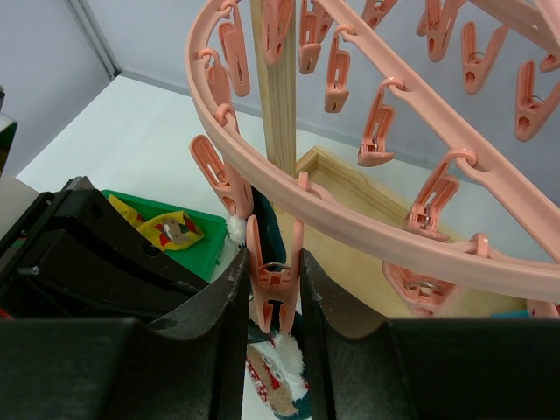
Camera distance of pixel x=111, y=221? Approximately 167 mm
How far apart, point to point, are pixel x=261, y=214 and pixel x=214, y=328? Approximately 144 mm
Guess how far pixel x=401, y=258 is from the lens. Approximately 122 mm
